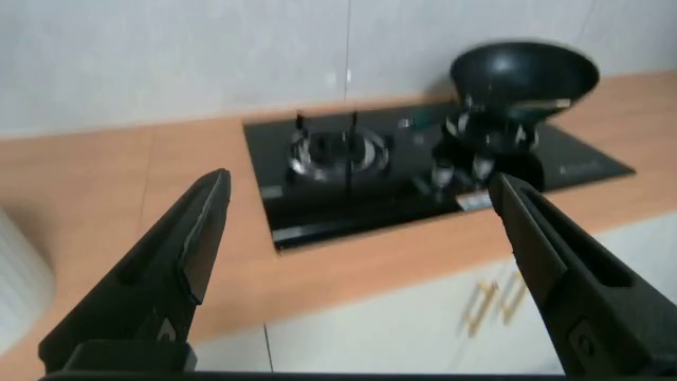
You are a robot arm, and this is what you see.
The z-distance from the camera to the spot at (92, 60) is 0.72 m.
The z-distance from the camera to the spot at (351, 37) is 0.87 m.
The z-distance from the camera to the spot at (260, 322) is 0.43 m.
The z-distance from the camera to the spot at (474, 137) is 0.69 m.
